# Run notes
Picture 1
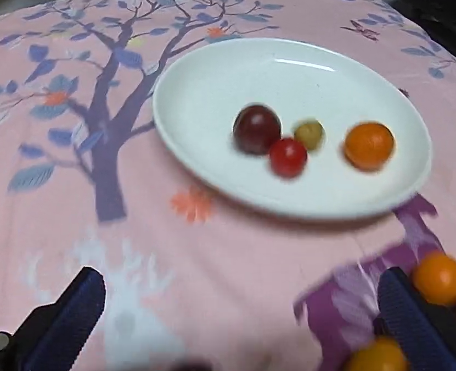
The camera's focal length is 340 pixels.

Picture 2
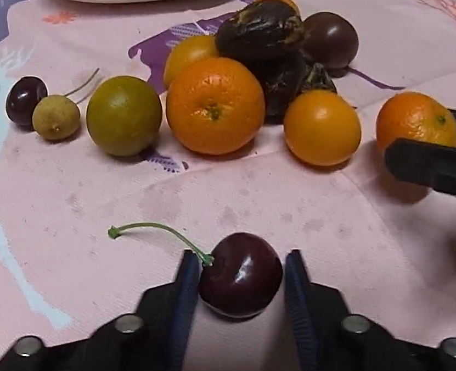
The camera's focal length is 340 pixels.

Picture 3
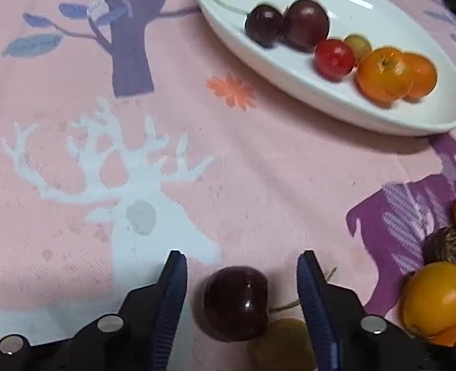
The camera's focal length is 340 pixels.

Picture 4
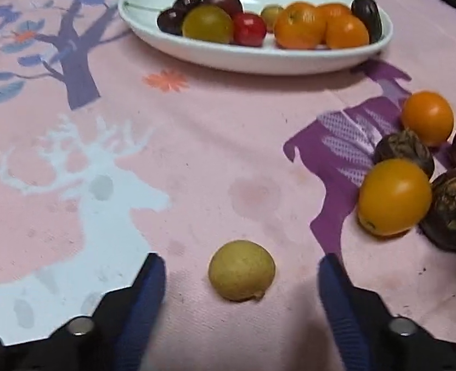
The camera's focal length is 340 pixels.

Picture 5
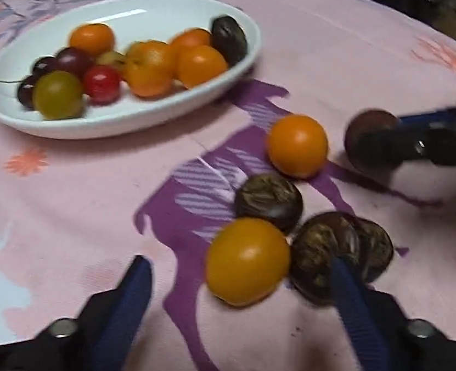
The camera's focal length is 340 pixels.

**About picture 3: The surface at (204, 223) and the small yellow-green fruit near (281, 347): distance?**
0.065 meters

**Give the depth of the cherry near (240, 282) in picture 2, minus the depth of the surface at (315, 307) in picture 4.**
-0.029 meters

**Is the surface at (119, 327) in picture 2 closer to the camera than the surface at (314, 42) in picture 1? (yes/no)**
yes

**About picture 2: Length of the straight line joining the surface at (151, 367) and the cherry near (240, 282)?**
0.045 meters

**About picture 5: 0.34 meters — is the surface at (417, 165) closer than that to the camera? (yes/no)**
yes

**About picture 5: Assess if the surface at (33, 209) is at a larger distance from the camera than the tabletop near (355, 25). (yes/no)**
no

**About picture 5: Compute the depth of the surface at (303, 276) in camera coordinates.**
0.146 meters

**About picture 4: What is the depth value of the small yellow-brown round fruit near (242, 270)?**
0.129 meters

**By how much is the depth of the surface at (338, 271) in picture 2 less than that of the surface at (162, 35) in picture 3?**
0.087 meters

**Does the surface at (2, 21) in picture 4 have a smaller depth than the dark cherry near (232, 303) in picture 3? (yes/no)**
no

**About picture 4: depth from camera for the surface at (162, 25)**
0.252 meters

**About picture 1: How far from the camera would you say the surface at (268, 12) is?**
0.512 meters

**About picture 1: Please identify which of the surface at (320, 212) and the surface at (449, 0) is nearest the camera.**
the surface at (320, 212)

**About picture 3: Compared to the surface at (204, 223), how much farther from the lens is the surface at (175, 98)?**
0.034 meters

